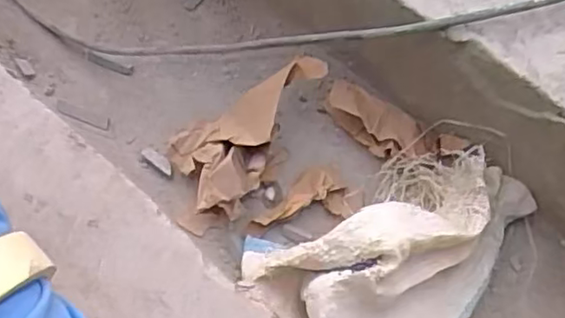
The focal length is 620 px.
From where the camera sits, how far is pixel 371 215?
1.830 ft

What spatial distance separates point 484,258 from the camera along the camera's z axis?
64.7 centimetres

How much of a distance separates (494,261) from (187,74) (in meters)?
0.41

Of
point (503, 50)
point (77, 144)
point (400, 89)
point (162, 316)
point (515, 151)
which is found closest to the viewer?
point (162, 316)

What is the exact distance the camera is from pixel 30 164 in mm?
455

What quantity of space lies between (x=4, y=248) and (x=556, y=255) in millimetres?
577

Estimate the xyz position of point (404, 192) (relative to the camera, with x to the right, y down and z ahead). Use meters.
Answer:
(0.135, 0.037, 0.696)

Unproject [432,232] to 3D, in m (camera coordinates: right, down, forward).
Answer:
(0.138, 0.068, 0.582)

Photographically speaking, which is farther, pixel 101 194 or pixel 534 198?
pixel 534 198

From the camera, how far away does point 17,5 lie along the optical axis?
80.8 cm

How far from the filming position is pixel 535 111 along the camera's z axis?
1.855ft

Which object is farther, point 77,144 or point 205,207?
point 205,207

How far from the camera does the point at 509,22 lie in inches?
22.19

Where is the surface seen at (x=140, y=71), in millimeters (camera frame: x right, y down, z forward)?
(-176, -107, 763)

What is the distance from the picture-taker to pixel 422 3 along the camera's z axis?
584 mm

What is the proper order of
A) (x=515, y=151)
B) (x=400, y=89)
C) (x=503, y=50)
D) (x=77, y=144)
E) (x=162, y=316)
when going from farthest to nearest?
(x=400, y=89)
(x=515, y=151)
(x=503, y=50)
(x=77, y=144)
(x=162, y=316)

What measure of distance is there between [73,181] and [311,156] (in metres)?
0.35

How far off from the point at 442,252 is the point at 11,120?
0.41 metres

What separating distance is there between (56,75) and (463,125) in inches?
19.40

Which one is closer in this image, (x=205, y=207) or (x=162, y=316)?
(x=162, y=316)

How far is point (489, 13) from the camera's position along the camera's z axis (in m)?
0.56

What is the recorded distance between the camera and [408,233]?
0.57 metres

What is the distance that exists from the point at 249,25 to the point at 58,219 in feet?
1.41
